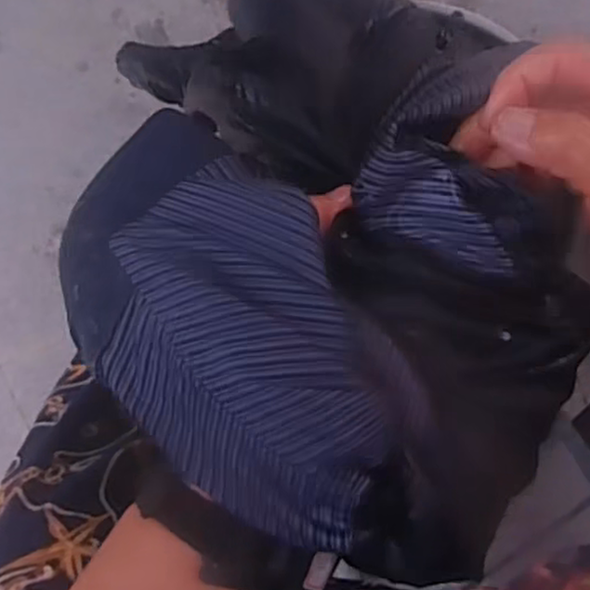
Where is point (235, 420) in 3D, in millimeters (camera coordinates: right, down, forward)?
(-22, 48, 264)

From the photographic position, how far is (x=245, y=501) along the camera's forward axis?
0.923 feet

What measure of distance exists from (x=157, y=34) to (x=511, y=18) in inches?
14.71

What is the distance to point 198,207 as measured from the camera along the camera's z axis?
306 millimetres

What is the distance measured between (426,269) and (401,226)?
2.2cm

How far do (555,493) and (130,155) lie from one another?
2.093ft

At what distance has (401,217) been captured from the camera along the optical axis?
28.9 centimetres

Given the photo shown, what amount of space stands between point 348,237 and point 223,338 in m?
0.069

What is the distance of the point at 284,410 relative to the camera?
0.851 feet

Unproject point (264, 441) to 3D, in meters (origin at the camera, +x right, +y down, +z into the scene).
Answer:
(-0.011, 0.056, 0.263)

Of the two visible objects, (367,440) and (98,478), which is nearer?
(367,440)

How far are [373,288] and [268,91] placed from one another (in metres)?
0.122

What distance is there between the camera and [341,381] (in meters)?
0.264

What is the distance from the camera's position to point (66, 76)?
72.8 centimetres

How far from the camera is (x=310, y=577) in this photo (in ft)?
1.125

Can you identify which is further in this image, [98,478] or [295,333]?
[98,478]

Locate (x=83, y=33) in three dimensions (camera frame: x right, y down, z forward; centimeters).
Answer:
(-22.4, -27.8, 71.8)

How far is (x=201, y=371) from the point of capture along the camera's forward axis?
0.878ft

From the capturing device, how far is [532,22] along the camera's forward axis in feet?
2.233

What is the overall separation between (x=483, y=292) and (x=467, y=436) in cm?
6.4
